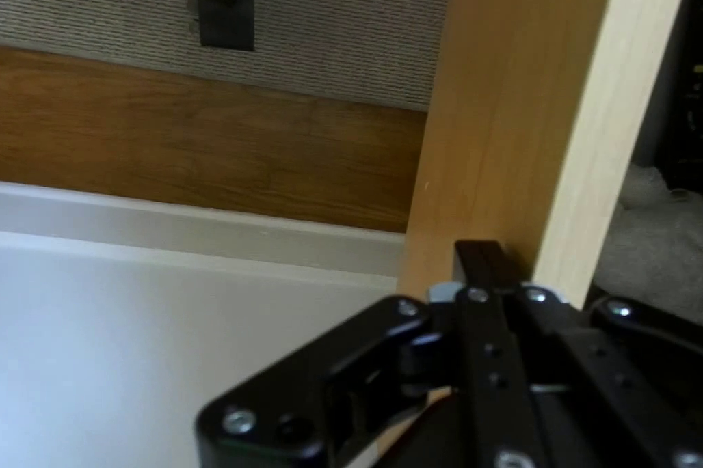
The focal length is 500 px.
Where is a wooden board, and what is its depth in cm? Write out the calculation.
Pixel: (61, 121)
Endpoints: (168, 202), (187, 77)
Apparent size = sqrt((187 - 168)^2 + (202 - 77)^2) = 126 px
Physical size ≈ 19.8 cm
Distance = focal length * physical size / apparent size = 500 * 19.8 / 126 = 78.6 cm
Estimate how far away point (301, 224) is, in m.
0.827
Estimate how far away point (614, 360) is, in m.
0.094
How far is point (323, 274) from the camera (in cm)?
71.3
